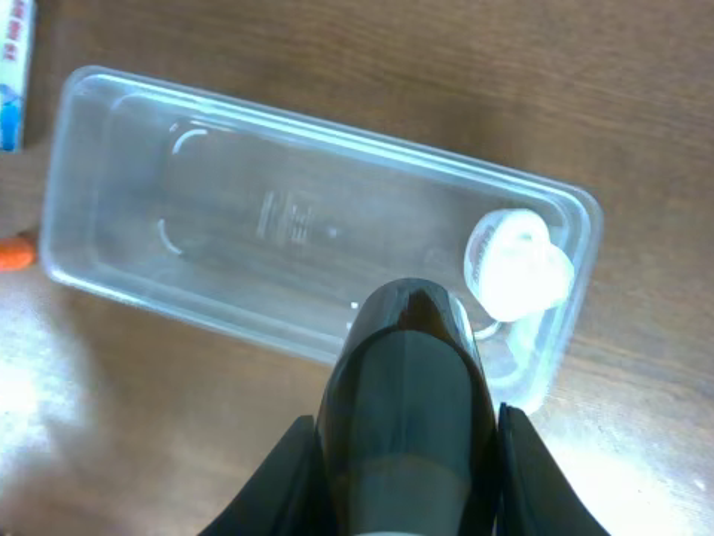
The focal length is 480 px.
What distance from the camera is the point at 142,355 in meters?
0.416

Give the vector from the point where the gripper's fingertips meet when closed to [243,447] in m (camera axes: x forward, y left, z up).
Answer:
(0.316, 0.100, -0.117)

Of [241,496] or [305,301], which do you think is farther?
[305,301]

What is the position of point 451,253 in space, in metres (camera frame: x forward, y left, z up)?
(0.364, -0.072, 0.011)

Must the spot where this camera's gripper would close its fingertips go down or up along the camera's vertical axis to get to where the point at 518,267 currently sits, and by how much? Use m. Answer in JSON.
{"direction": "up", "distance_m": 0.035}

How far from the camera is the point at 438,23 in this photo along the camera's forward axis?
1.142 feet

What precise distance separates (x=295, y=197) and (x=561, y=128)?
20.5 cm

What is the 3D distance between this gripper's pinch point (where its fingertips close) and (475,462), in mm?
22

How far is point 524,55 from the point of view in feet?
1.118

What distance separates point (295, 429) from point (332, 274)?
0.296 m

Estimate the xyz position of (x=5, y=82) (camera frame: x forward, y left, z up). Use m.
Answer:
(0.388, 0.276, 0.146)

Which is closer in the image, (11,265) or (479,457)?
(479,457)

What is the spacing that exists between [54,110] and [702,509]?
0.604 meters

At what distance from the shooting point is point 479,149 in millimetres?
353

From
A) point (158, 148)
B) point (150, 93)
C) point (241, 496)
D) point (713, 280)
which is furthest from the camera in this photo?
point (158, 148)

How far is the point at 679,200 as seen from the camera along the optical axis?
1.096 ft

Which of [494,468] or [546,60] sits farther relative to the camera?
[546,60]

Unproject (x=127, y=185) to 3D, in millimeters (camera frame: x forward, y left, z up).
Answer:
(401, 187, 67)

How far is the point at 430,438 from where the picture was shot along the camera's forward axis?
0.253 feet

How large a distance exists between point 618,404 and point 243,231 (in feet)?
1.048

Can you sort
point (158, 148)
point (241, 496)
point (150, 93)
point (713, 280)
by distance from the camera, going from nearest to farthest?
point (241, 496) < point (150, 93) < point (713, 280) < point (158, 148)

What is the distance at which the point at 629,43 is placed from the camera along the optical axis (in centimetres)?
32.8

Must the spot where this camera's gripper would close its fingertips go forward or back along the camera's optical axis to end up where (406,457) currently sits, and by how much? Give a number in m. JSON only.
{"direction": "back", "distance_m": 0.020}

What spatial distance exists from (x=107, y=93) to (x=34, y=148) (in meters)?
0.159

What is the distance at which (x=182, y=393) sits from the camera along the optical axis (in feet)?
1.359

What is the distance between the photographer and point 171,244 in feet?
1.314

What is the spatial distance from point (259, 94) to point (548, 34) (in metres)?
0.218
